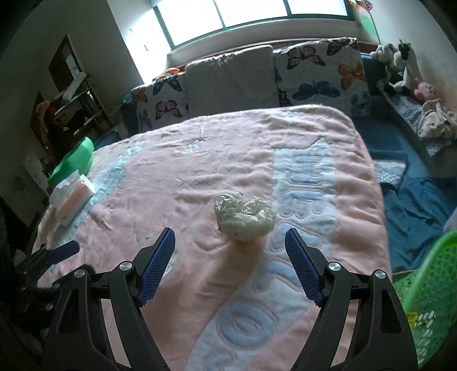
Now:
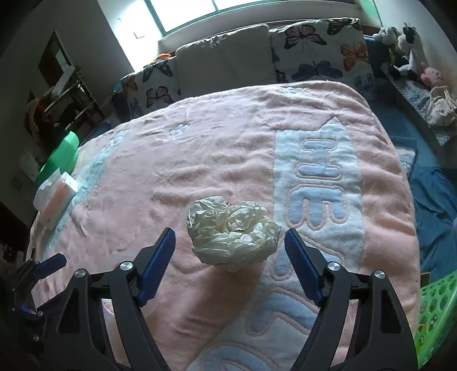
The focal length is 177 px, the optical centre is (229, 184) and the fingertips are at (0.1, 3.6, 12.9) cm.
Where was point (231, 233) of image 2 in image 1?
[244, 214]
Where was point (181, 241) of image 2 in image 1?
[204, 227]
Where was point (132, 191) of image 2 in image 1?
[157, 193]
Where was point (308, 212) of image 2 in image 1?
[296, 207]
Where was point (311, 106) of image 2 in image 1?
[304, 128]
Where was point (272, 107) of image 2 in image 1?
[273, 129]
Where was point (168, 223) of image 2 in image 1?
[192, 215]
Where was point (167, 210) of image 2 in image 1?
[191, 207]
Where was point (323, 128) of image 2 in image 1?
[311, 147]
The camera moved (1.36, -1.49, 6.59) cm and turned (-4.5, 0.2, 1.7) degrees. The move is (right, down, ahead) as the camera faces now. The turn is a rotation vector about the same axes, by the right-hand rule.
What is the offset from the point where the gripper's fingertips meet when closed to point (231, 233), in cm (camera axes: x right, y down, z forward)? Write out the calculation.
Same point in image 1: (244, 214)
Lens distortion: small
With the camera's turn undone = (244, 214) rotated by (4.5, -0.2, -1.7) degrees = (244, 199)
Shift in y = 199 − 233 = -34 px
Pixels from centre = 199 − 184 = 15 px
Depth = (focal length × move down − pixels from centre × move ahead) ÷ shift = (177 × (-1.49) − 15 × 6.59) ÷ (-34) = (-263.73 − 98.85) ÷ (-34) = -362.58 ÷ (-34) = 10.7 cm
Right of the camera = (x − centre x) × depth ÷ focal length = (231 − 229) × 10.7 ÷ 177 = 0.1 cm
Down from the camera = (y − centre y) × depth ÷ focal length = (233 − 184) × 10.7 ÷ 177 = 3.0 cm
Offset = (right, down, depth) − fingertips = (0.1, 3.0, 10.7) − (0.1, 3.6, 12.9) = (0.0, -0.6, -2.2) cm
If I closed now, would that point be between the fingertips? maybe
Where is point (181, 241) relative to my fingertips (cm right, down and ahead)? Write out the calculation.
Same point in image 1: (204, 227)
Lens distortion: small
With the camera's turn undone = (204, 227) rotated by (4.5, -0.2, -1.7) degrees = (205, 213)
Shift in y = 213 − 241 = -28 px
Pixels from centre = 213 − 184 = 29 px
Depth = (focal length × move down − pixels from centre × move ahead) ÷ shift = (177 × (-1.49) − 29 × 6.59) ÷ (-28) = (-263.73 − 191.11) ÷ (-28) = -454.84 ÷ (-28) = 16.2 cm
Right of the camera ≈ -4.8 cm
Down from the camera ≈ 5.6 cm
Offset = (right, down, depth) − fingertips = (-4.8, 5.6, 16.2) − (0.1, 3.6, 12.9) = (-4.9, 2.0, 3.3) cm
If I closed now, would that point be between the fingertips? no
